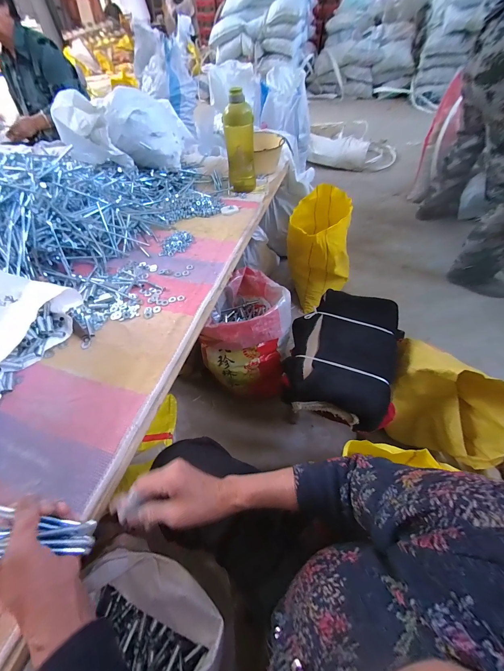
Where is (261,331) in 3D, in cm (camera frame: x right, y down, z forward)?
(2.7, -1.1, 73.1)

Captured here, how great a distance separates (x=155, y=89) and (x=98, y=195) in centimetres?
95.4

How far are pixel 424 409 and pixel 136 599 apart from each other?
83.1 centimetres

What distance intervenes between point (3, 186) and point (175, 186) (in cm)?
48.9

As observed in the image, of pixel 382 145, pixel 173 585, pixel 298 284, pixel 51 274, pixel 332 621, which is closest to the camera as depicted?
pixel 332 621

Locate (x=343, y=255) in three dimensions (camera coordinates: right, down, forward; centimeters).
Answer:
(36.3, -32.0, 105.6)

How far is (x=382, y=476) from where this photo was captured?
30.8 centimetres

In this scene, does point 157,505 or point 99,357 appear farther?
point 99,357

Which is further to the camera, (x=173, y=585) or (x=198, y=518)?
(x=173, y=585)

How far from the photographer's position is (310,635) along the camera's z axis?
0.249 meters

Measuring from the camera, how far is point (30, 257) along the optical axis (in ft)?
2.206

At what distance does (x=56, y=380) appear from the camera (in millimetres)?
531

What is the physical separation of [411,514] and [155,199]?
1031 mm

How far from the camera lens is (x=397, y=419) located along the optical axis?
35.02 inches

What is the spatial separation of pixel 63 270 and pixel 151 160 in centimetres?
56.1

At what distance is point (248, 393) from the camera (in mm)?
985

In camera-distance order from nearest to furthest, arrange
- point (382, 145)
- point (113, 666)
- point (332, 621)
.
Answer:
point (332, 621), point (113, 666), point (382, 145)

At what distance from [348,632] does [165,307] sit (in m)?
0.593

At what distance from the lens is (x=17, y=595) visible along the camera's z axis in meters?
0.273

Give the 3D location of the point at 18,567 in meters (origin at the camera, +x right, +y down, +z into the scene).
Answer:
(-0.249, 0.247, 0.283)

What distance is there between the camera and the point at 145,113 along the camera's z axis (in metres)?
0.913

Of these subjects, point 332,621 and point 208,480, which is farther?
point 208,480

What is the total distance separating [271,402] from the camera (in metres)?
0.969
